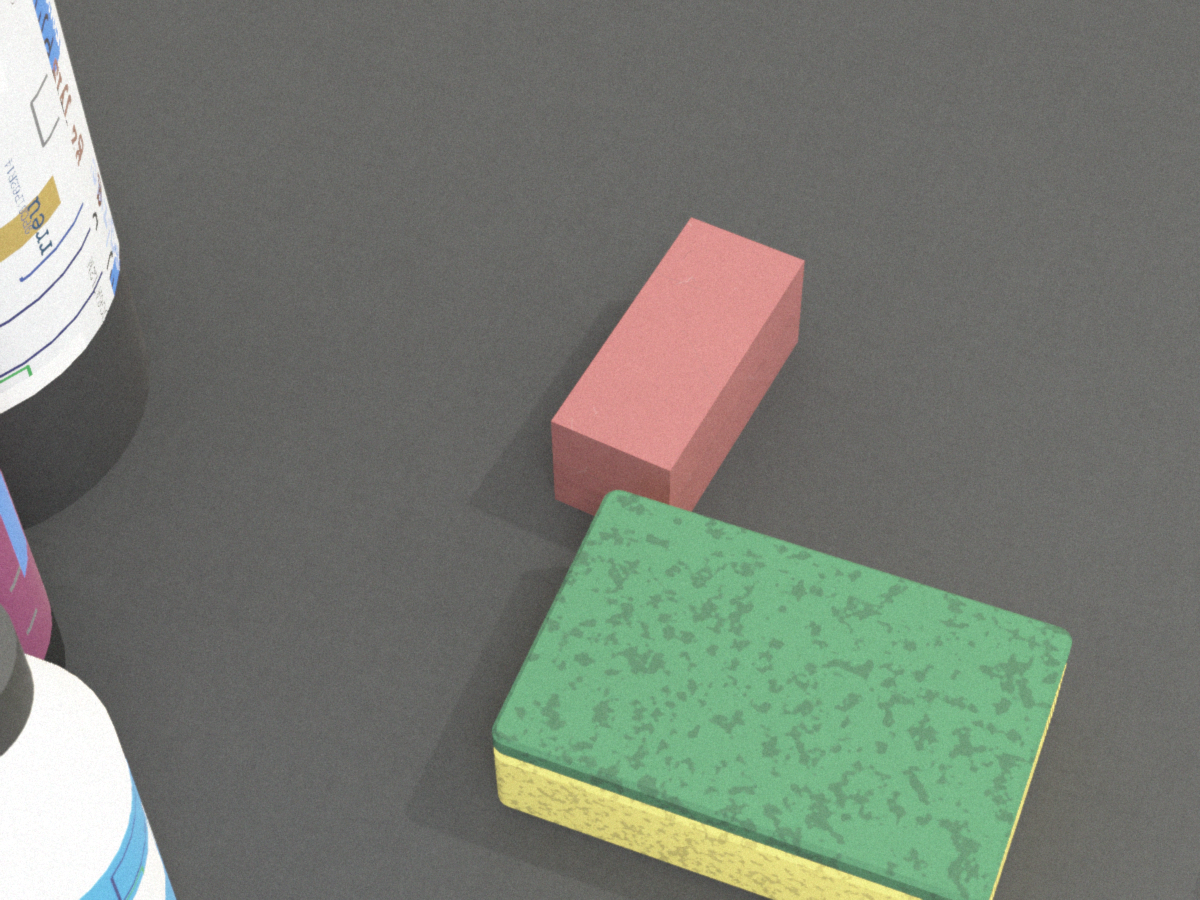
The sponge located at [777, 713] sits 45.3 centimetres from the camera.
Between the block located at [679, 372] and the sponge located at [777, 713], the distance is 8.7 centimetres.
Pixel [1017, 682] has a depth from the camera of 45.6 centimetres.
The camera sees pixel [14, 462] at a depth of 49.8 centimetres.
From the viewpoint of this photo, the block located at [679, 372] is 50.4 centimetres away.
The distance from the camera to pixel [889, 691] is 45.5 centimetres.
